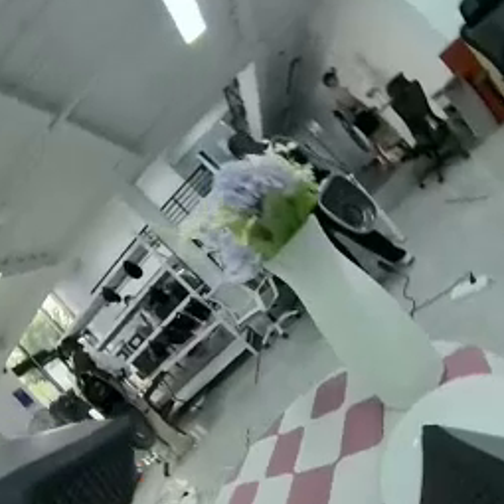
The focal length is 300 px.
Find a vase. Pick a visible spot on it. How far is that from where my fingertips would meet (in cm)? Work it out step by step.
Where the fingertips would meet: pixel (253, 424), depth ≈ 10.7 cm
Vase: pixel (382, 346), depth ≈ 29.9 cm
Ahead = object depth - fingertip depth = 29.9 - 10.7 = 19.2 cm
Right of the fingertips ≈ 12.2 cm
Down from the fingertips ≈ 1.3 cm
Straight-line distance = √(ahead² + right² + down²) = √(19.2² + 12.2² + 1.3²) = 22.8 cm
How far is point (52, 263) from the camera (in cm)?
357.3
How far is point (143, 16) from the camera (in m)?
1.834
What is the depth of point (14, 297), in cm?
341.4
